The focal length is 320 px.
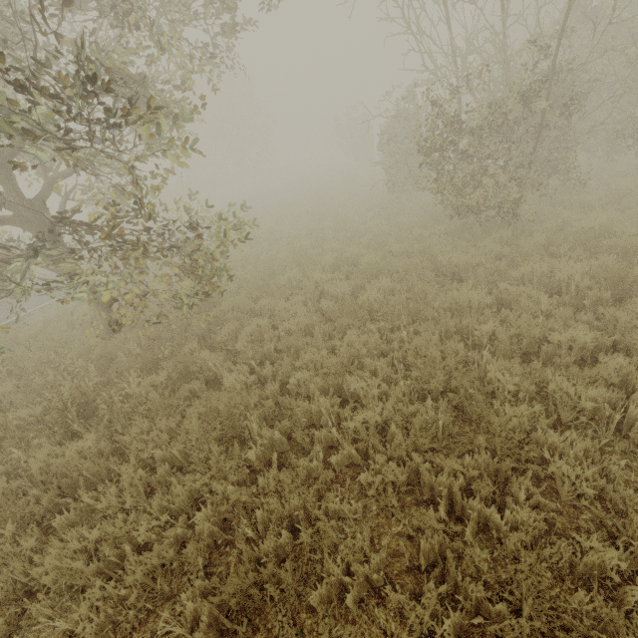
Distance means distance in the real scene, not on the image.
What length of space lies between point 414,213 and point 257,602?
12233mm

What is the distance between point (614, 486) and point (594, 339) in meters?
2.21

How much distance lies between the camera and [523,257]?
23.0ft

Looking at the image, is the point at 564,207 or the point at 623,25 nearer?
the point at 564,207

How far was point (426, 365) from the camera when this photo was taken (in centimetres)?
451

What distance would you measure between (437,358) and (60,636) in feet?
15.8

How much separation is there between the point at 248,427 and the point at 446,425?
2.70 meters

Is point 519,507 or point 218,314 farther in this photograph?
point 218,314

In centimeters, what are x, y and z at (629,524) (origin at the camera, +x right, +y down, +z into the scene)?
(251, 166, 258)

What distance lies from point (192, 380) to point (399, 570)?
176 inches

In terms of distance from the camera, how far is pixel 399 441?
3.64m

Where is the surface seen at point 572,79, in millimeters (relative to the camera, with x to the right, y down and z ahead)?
(5365, -5070, 6746)

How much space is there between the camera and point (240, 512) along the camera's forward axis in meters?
3.26

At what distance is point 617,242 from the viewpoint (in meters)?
6.41

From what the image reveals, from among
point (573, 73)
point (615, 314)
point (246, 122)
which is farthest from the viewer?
point (246, 122)

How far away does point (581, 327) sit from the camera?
461 cm

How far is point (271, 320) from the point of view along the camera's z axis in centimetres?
685

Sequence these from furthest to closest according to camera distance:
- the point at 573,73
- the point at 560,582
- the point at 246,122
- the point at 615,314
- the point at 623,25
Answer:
the point at 246,122
the point at 623,25
the point at 573,73
the point at 615,314
the point at 560,582

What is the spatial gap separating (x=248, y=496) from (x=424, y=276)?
5716mm

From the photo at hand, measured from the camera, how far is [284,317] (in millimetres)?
6898

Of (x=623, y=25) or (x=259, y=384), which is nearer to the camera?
(x=259, y=384)

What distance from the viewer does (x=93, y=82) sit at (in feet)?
9.84

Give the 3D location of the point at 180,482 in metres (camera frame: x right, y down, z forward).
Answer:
(-1.60, 1.90, 3.71)
